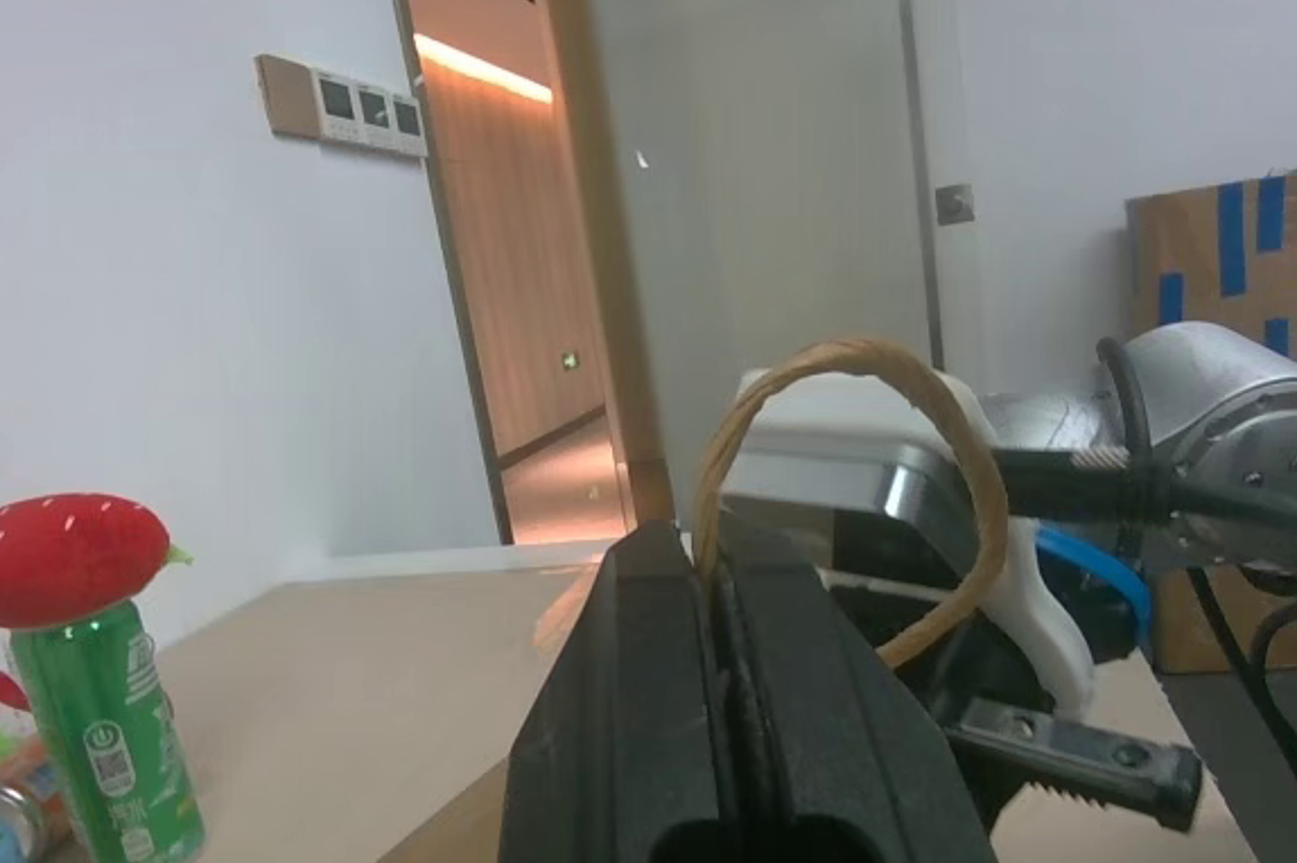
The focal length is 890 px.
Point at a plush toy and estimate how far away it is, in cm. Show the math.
Pixel: (50, 559)
Edges: (46, 497), (76, 617)
Size in the image = sqrt((76 - 46)^2 + (617 - 497)^2) = 124 px
True size ≈ 5.8 cm
Depth = focal length * true size / size in the image = 890 * 5.8 / 124 = 41.6 cm
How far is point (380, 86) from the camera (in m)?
1.20
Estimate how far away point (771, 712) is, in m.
0.06
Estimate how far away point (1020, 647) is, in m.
0.19
